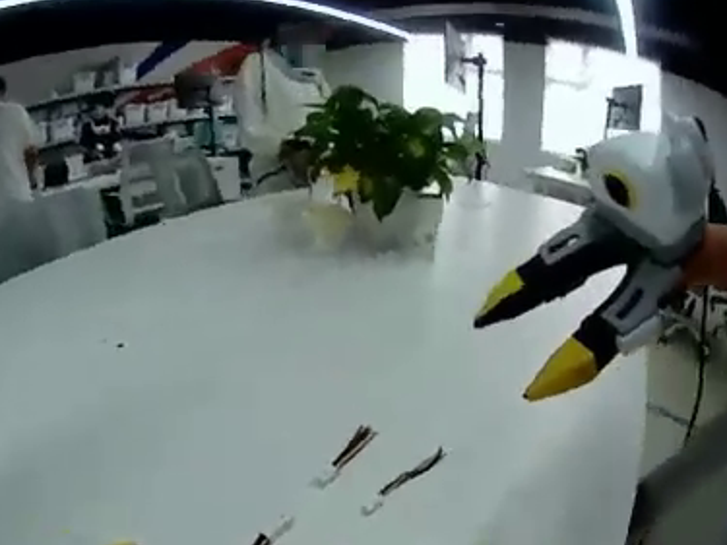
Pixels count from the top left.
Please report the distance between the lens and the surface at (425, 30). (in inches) Estimated at 207.1 in.
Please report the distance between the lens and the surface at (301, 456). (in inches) Estimated at 12.4 in.
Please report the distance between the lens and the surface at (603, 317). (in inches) Estimated at 8.8 in.
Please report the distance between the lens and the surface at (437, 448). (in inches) Estimated at 13.0 in.
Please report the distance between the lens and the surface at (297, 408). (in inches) Estimated at 14.7 in.
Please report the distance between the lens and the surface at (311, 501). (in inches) Estimated at 10.7 in.
